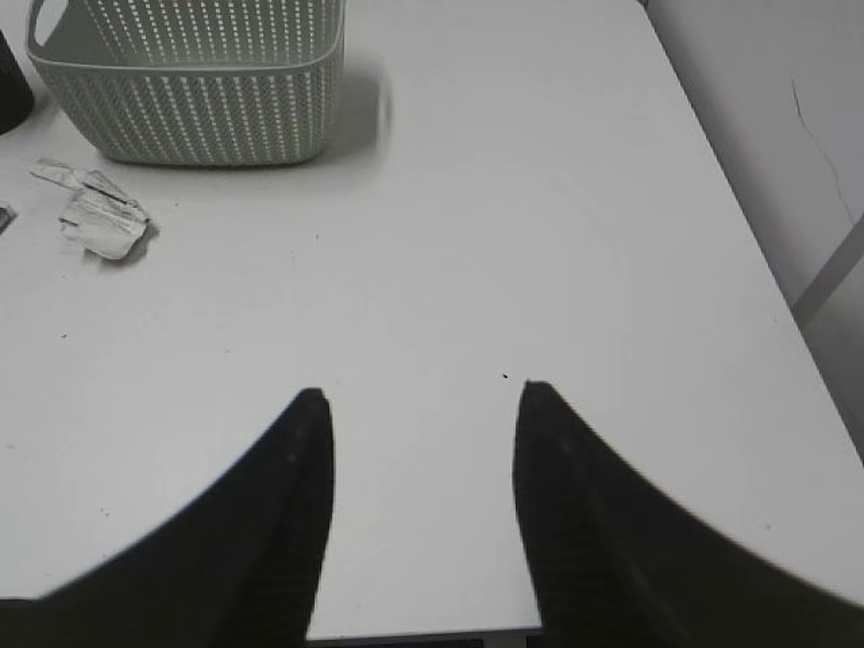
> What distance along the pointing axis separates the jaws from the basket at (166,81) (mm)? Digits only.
345
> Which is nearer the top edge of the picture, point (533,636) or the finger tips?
the finger tips
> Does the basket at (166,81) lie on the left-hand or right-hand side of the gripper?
left
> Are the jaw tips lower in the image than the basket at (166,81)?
yes
